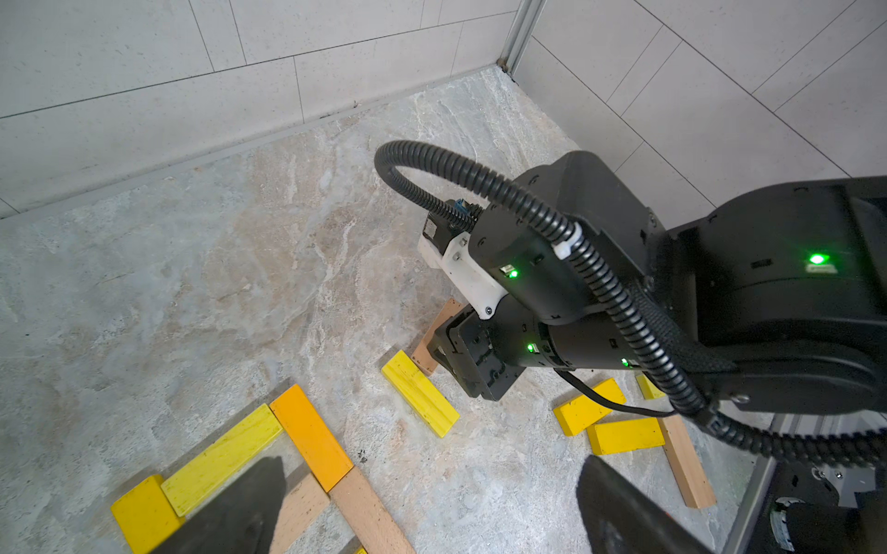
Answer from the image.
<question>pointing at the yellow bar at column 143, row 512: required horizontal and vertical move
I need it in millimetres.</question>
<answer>219 millimeters left, then 159 millimeters down</answer>
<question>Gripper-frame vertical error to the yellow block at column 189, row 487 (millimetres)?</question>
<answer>153 millimeters down</answer>
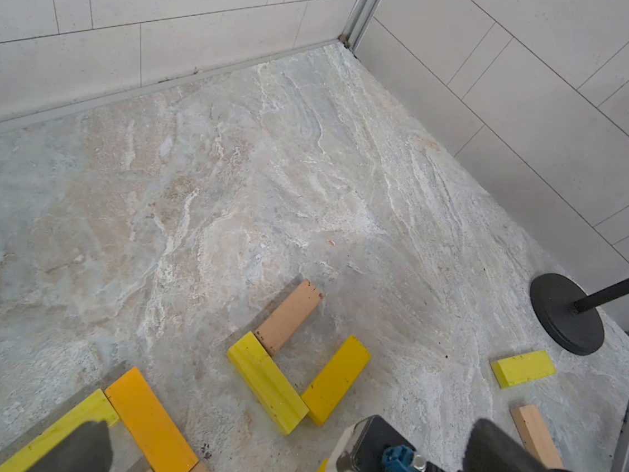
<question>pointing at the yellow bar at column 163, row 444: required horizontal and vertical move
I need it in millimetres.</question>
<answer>97 millimeters left, then 193 millimeters down</answer>
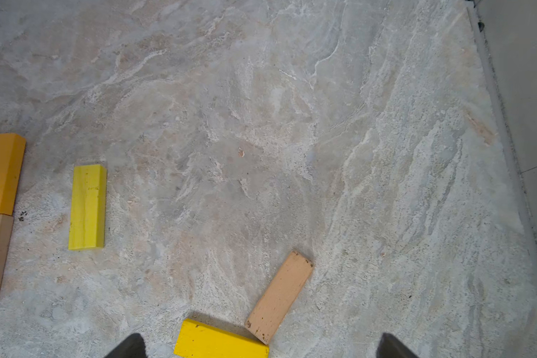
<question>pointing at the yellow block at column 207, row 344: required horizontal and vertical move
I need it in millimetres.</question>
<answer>51 millimeters left, then 134 millimeters down</answer>
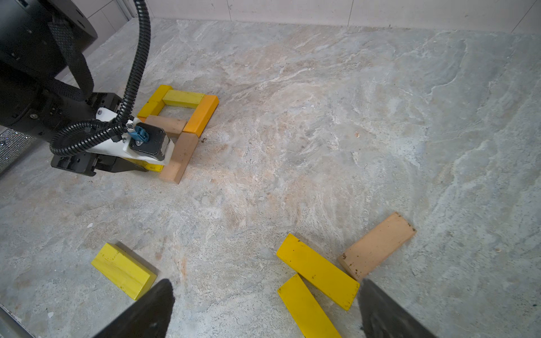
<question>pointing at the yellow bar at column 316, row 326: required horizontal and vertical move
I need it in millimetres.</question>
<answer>55 millimeters right, then 124 millimeters down</answer>
